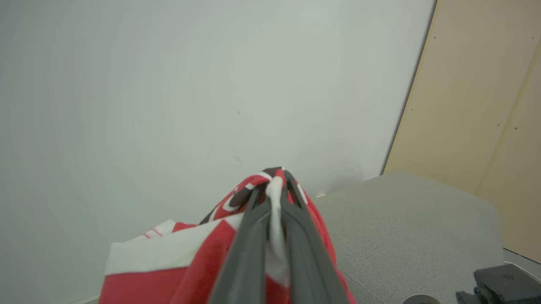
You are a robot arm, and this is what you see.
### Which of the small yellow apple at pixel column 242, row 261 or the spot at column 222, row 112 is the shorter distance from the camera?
I can't tell, because I don't see any small yellow apple.

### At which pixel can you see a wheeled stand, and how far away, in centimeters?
I can't find the wheeled stand in this picture.

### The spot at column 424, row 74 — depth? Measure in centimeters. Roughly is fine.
The distance from the camera to the spot at column 424, row 74 is 113 cm.

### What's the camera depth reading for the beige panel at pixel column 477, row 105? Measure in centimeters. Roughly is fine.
In this image, the depth of the beige panel at pixel column 477, row 105 is roughly 95 cm.

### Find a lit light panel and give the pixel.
No lit light panel in view, so I can't say.

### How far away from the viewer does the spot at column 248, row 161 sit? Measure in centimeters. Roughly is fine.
Relative to the camera, the spot at column 248, row 161 sits at a depth of 76 cm.

